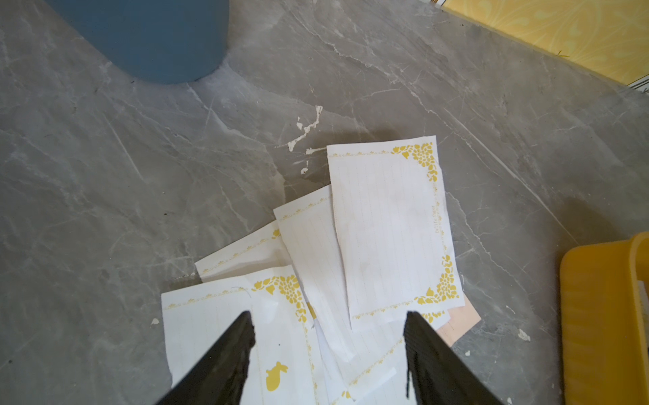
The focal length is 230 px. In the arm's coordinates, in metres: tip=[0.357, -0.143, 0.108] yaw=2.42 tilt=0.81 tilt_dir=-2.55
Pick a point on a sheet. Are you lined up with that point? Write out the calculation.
Sheet: pixel (363, 350)
Going straight down, the gripper lands at: (297, 300)
Offset right in the picture ≈ 0.052 m
Offset up in the picture ≈ -0.035 m
Picture right, in the arm's axes = (cos(yaw), sin(yaw)) = (cos(2.42), sin(2.42)) = (-0.751, 0.661)
Picture up, in the arm's axes = (-sin(yaw), cos(yaw)) = (-0.661, -0.751)
Move = offset right × picture right + offset up × picture up = 0.052 × (-0.751, 0.661) + (-0.035) × (-0.661, -0.751) = (-0.016, 0.061) m
New position = tip + move = (0.357, -0.143) + (-0.016, 0.061) = (0.341, -0.082) m
Distance to move = √((-0.016)² + 0.061²) = 0.063 m
Lined up (within 0.02 m)? 0.063 ≥ 0.02, so no
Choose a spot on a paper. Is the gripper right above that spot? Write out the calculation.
Paper: pixel (393, 226)
Going straight down, the gripper lands at: (297, 300)
Offset right in the picture ≈ 0.082 m
Offset up in the picture ≈ 0.056 m
Picture right, in the arm's axes = (cos(yaw), sin(yaw)) = (cos(2.42), sin(2.42)) = (-0.751, 0.661)
Picture up, in the arm's axes = (-sin(yaw), cos(yaw)) = (-0.661, -0.751)
Move = offset right × picture right + offset up × picture up = 0.082 × (-0.751, 0.661) + 0.056 × (-0.661, -0.751) = (-0.099, 0.012) m
New position = tip + move = (0.357, -0.143) + (-0.099, 0.012) = (0.258, -0.131) m
Distance to move = √((-0.099)² + 0.012²) = 0.100 m
Lined up (within 0.02 m)? 0.100 ≥ 0.02, so no
